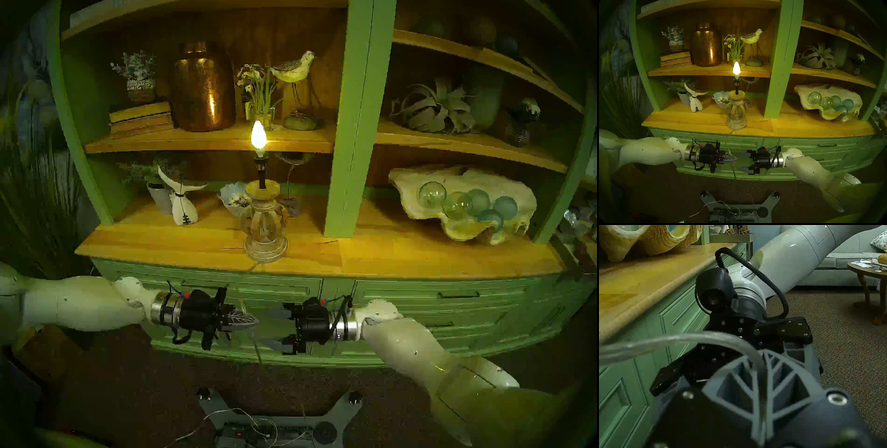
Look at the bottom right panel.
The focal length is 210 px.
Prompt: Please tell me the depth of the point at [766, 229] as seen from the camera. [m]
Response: 3.079 meters

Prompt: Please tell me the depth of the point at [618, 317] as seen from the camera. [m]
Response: 0.274 meters

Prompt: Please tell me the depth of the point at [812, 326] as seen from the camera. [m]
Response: 1.869 meters

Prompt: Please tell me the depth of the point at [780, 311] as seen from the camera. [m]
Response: 2.161 meters

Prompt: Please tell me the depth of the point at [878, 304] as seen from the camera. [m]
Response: 2.189 meters

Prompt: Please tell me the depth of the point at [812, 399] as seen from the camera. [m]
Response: 0.081 meters

